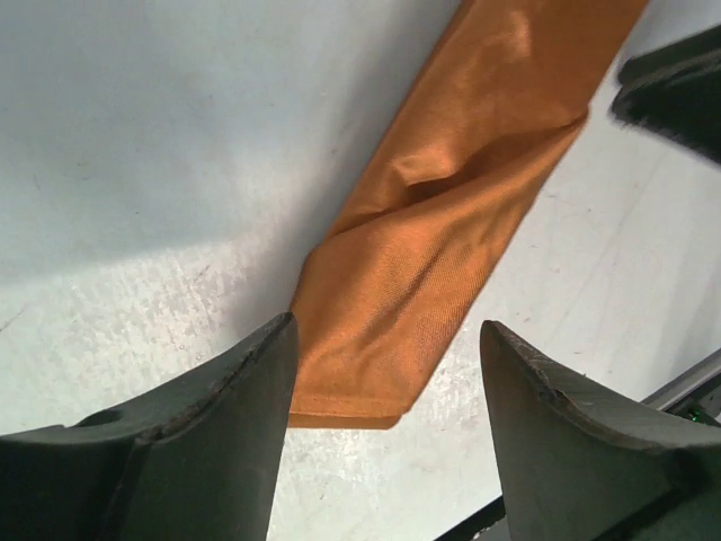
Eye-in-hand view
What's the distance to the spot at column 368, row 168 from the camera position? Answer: About 17.5 cm
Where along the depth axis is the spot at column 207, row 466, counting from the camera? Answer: About 8.1 cm
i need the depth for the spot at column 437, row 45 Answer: About 16.9 cm
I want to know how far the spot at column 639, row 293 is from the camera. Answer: About 33.1 cm
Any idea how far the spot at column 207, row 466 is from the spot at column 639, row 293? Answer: About 33.6 cm
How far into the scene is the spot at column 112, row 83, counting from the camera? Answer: About 13.2 cm
